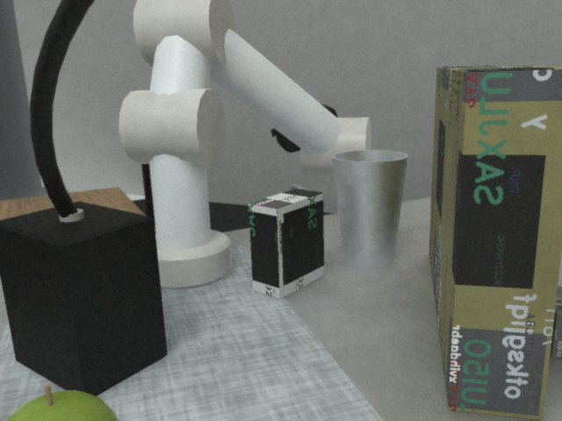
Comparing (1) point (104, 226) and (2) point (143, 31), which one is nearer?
(1) point (104, 226)

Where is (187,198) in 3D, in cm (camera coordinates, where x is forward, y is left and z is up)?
(50.6, 9.0, 1.1)

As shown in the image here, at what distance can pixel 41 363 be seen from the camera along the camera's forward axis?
363mm

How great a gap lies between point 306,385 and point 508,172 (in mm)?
185

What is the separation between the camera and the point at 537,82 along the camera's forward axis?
261 mm

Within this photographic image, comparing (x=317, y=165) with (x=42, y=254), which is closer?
(x=42, y=254)

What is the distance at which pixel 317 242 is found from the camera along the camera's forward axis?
1.684 ft

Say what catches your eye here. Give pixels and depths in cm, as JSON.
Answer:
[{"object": "box", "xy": [286, 241], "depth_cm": 47.5}, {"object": "cup", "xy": [369, 204], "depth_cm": 52.3}]

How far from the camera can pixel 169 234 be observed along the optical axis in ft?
1.687

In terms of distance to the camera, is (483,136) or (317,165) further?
(317,165)

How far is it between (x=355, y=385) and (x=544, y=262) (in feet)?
0.468

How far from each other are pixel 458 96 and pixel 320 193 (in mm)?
216

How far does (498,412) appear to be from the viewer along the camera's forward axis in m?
0.312

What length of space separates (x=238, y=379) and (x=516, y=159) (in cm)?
22.4

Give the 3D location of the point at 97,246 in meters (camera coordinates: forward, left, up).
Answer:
(0.329, 0.114, -0.022)

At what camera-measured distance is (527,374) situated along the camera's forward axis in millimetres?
302

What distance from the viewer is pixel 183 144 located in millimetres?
478

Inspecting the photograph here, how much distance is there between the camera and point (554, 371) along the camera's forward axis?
0.356m
